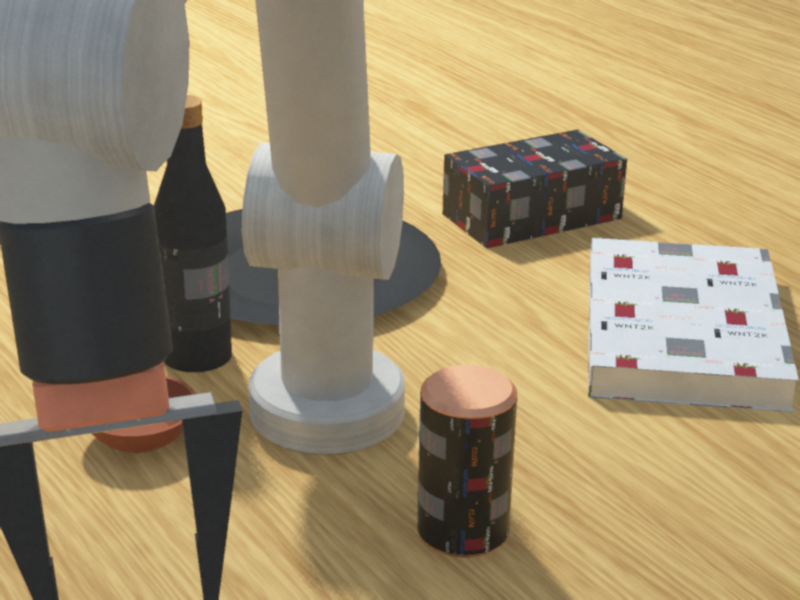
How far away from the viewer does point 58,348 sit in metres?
0.696

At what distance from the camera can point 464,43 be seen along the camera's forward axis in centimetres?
205.0

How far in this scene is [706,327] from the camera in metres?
1.276

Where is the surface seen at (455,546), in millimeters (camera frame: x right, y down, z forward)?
(38, 171, 1031)

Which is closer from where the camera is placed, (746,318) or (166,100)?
(166,100)

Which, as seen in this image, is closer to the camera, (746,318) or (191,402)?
(191,402)

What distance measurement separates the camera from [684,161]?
168.5cm

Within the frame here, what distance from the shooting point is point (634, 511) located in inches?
42.93

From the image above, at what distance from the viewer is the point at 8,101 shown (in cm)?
66.3

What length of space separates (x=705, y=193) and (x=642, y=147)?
0.457 ft

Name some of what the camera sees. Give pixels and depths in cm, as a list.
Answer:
- bottle (194, 252): 120.5 cm
- can (466, 459): 99.6 cm

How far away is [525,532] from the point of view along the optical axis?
1.066 metres

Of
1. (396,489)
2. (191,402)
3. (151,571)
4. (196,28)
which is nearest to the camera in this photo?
(191,402)

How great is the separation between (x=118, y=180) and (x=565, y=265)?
0.810 meters

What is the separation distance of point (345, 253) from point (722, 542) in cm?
34.0

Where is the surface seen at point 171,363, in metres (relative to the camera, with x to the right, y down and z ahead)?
(-0.193, 0.054, 1.260)

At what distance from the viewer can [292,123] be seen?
3.371 ft

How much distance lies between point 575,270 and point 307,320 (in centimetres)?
39.8
